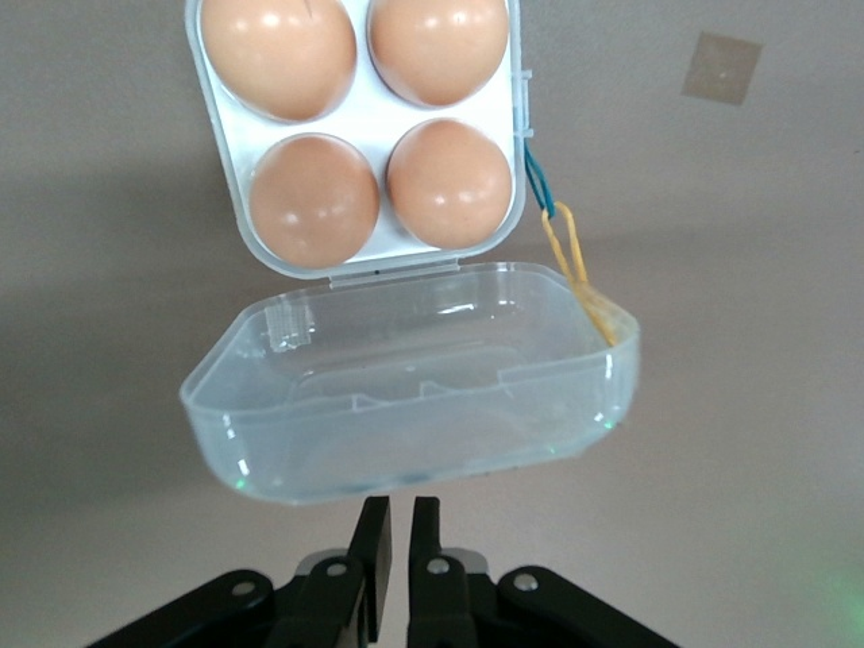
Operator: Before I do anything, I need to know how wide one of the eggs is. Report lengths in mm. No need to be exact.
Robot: 42 mm
